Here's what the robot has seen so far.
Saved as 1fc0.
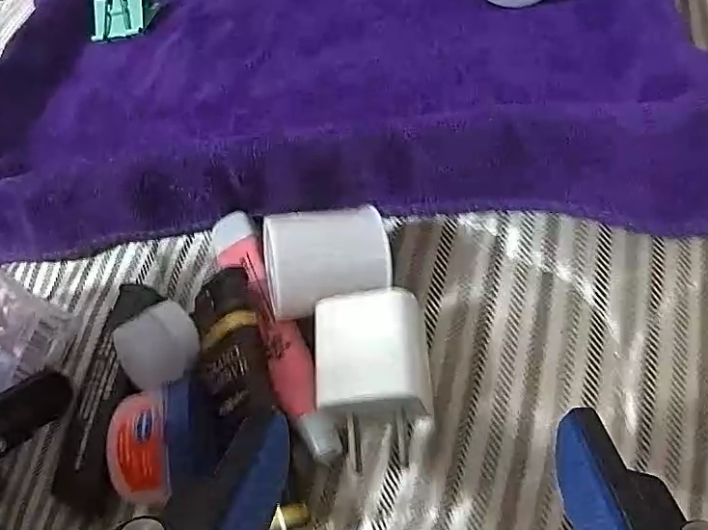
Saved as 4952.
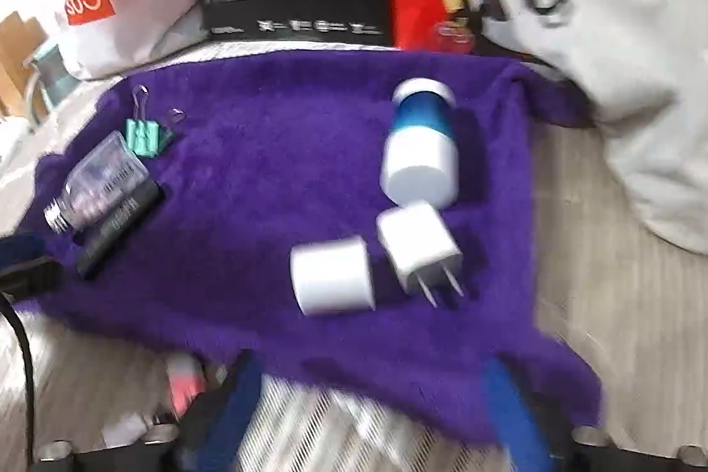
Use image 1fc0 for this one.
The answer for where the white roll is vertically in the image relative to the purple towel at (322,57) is down.
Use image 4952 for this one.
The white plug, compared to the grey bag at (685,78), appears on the left side in the image.
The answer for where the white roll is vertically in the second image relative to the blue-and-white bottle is down.
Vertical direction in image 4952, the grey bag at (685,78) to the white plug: down.
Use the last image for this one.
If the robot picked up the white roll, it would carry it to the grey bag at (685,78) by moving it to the right in the frame.
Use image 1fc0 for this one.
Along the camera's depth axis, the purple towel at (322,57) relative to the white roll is farther.
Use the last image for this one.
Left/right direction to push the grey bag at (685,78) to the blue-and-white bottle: left.
